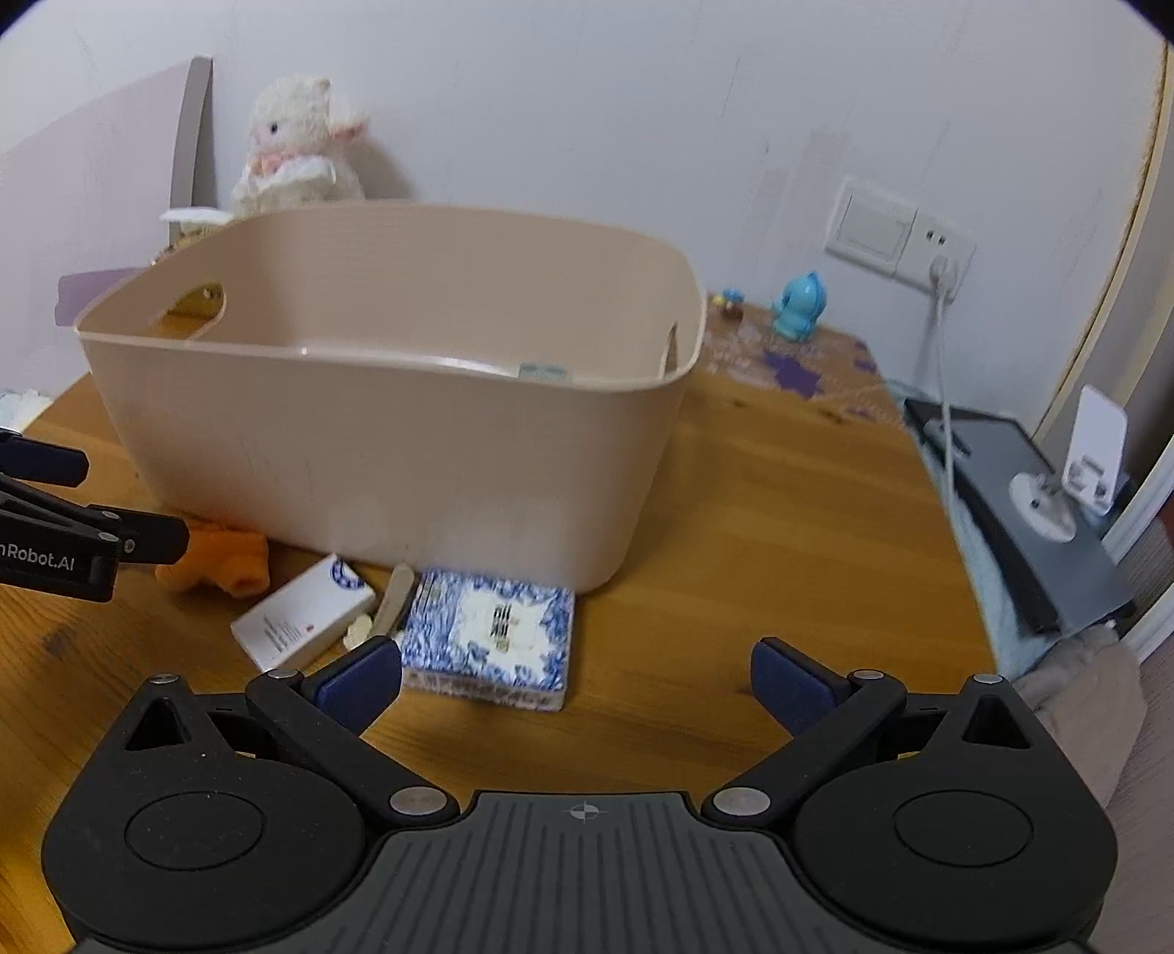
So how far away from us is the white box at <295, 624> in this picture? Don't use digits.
nineteen centimetres

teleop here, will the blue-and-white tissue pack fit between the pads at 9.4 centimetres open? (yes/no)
yes

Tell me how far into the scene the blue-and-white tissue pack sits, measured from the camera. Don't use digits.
nineteen centimetres

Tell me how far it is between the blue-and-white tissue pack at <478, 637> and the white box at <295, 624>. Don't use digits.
eight centimetres

